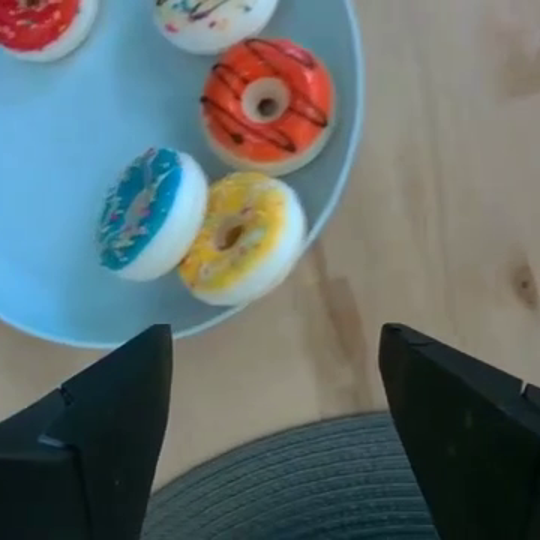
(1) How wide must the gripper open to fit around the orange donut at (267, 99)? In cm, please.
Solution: I'd estimate 4.5cm.
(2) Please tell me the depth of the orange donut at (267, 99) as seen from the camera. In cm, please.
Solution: The camera is 17.0cm from the orange donut at (267, 99).
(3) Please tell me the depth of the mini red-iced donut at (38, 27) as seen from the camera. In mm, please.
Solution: Estimated at 184mm.
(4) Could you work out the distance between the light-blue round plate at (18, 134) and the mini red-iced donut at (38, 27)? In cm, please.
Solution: Somewhere around 4.3cm.
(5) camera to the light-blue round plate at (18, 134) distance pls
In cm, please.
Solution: Around 20.3cm.
